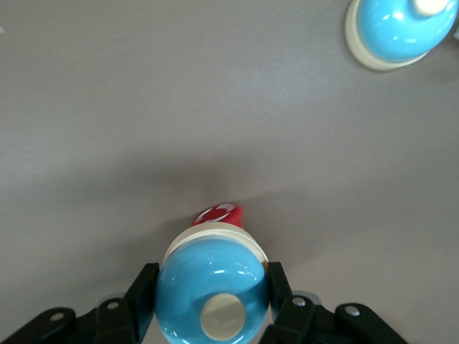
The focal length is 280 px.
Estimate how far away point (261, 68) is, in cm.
20.3
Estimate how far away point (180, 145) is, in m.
0.210
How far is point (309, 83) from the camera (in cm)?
20.5
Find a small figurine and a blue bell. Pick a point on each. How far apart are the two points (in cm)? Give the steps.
Small figurine: pixel (219, 213), depth: about 20.9 cm
Blue bell: pixel (212, 289), depth: about 12.8 cm
Difference in the image plane: about 2.4 cm
Depth difference = 20.9 - 12.8 = 8.1 cm
Total distance = sqrt(difference in the image plane^2 + depth difference^2) = sqrt(2.4^2 + 8.1^2) = 8.4 cm
